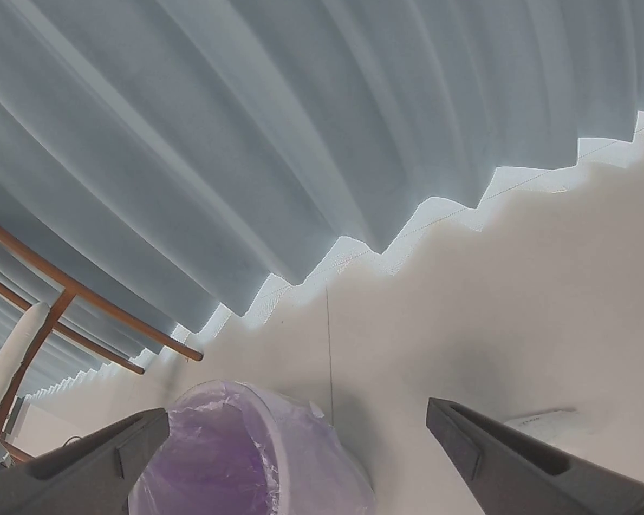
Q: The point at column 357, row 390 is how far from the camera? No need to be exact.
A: approximately 0.43 meters
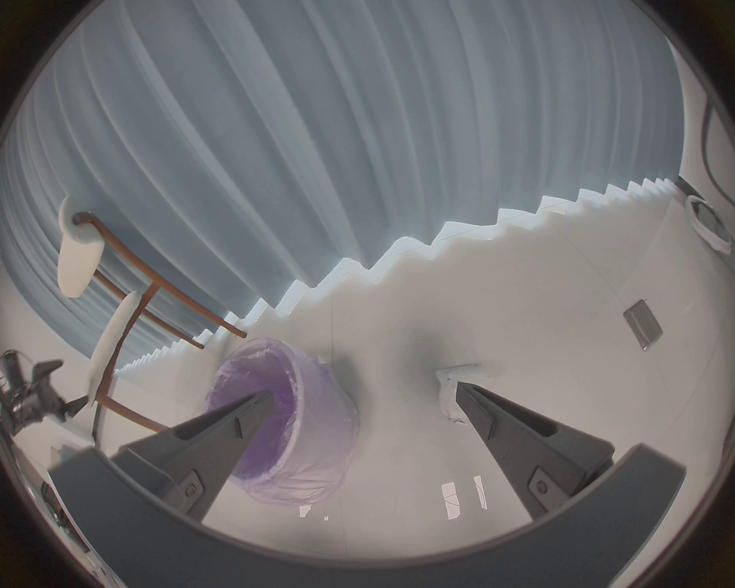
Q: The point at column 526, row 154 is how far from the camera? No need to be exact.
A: approximately 0.38 meters
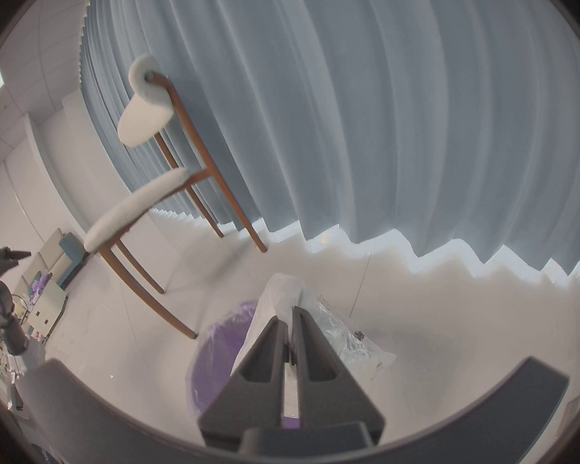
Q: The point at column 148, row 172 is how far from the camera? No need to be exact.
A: approximately 1.01 meters
